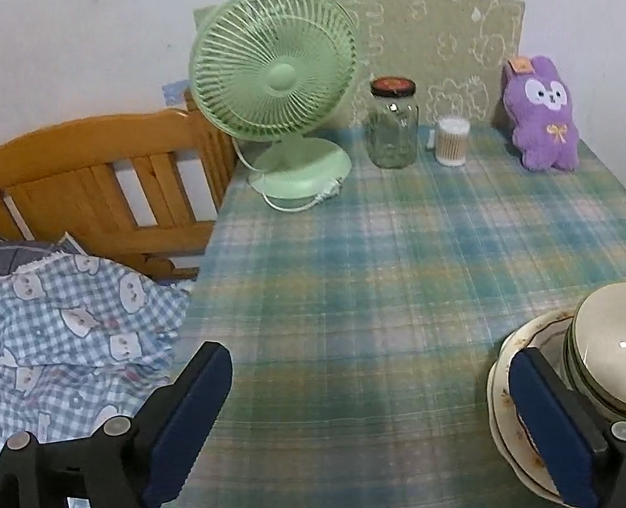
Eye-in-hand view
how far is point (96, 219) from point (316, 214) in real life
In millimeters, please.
632 millimeters

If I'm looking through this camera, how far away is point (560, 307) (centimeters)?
38.7 centimeters

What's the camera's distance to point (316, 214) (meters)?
0.563 meters

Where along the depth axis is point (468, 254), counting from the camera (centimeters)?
47.0 centimeters

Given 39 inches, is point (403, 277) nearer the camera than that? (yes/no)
yes

